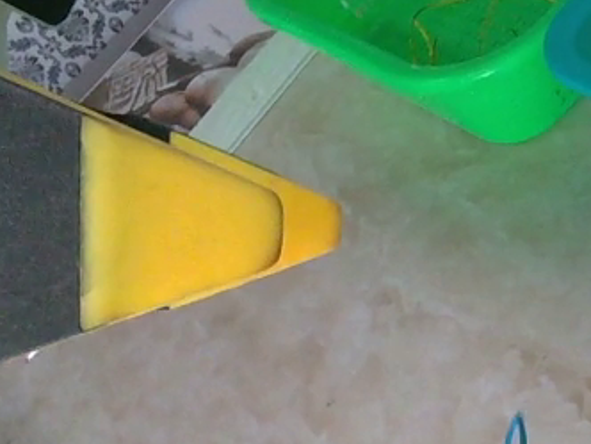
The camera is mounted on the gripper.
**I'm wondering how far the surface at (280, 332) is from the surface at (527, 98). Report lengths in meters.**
About 0.20 meters.

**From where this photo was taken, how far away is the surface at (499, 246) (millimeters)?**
379 millimeters.

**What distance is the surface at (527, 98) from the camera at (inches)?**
14 inches, roughly.

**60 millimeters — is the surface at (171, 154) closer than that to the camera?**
Nope

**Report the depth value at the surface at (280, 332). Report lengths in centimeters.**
Estimated at 43 centimeters.

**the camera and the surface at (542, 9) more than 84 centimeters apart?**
Nope

